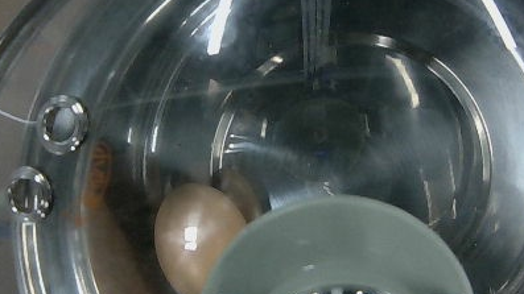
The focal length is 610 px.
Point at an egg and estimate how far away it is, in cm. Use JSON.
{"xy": [197, 223], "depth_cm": 26.1}
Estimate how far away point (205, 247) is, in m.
0.260
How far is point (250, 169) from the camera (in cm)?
29.4
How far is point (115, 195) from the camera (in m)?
0.244
